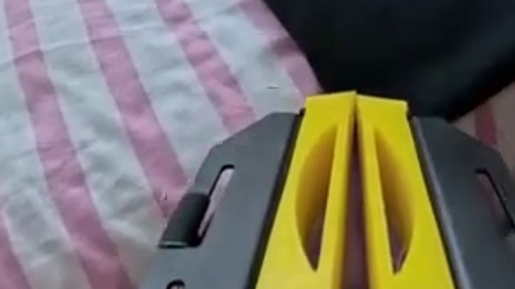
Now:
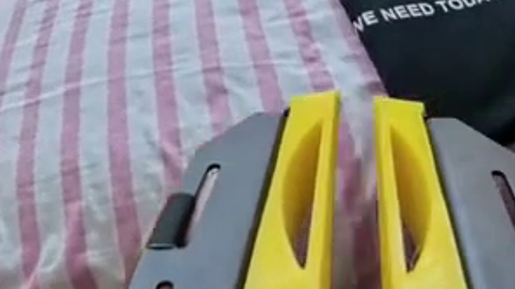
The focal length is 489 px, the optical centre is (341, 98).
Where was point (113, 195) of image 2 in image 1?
out of view
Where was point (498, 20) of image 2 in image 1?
out of view
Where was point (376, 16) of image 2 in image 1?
out of view
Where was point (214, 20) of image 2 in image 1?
out of view
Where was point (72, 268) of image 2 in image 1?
out of view
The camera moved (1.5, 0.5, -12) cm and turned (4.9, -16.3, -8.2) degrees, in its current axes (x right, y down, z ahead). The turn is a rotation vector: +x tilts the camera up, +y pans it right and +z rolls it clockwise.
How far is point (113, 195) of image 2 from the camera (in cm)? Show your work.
Same point in image 1: out of view, so can't triangulate
Depth by eye ≈ 29.5 cm
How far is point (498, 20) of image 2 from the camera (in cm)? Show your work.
Same point in image 1: out of view, so can't triangulate
Depth by eye ≈ 36.5 cm
